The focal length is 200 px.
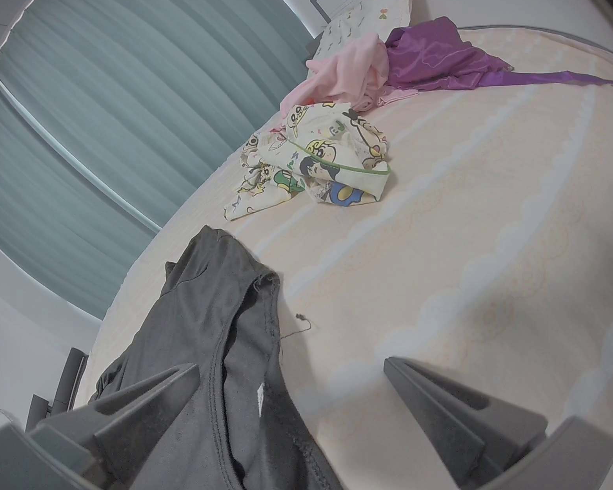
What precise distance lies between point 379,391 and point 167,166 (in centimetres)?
163.1

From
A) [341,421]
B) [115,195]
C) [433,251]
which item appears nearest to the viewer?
[341,421]

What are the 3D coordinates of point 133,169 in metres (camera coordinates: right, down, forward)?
(-1.205, -0.570, 1.104)

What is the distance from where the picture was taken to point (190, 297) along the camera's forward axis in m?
0.22

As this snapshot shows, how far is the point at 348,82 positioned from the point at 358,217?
0.23 meters

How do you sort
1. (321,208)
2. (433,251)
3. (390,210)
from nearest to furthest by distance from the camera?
(433,251)
(390,210)
(321,208)

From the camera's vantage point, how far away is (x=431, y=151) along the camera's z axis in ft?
0.53

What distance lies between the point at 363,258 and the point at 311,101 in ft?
0.83

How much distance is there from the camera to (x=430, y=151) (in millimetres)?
161

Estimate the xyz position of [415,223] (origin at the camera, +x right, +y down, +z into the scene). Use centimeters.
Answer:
(7.1, -1.5, 12.7)

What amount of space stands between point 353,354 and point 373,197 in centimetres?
11.7

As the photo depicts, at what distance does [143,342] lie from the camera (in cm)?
22.9

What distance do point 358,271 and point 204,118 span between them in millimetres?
1499

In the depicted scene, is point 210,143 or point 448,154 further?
point 210,143

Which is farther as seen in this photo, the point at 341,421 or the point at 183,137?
the point at 183,137

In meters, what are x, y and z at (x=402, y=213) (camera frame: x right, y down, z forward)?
(0.068, -0.023, 0.138)

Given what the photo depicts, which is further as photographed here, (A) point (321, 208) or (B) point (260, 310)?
(A) point (321, 208)

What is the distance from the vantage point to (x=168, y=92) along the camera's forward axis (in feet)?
3.13

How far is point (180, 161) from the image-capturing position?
3.988ft

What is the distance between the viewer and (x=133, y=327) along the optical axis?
1.106ft

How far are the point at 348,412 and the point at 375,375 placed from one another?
2.2 centimetres

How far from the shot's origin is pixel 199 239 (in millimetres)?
347

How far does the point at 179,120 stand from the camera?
108.0 centimetres
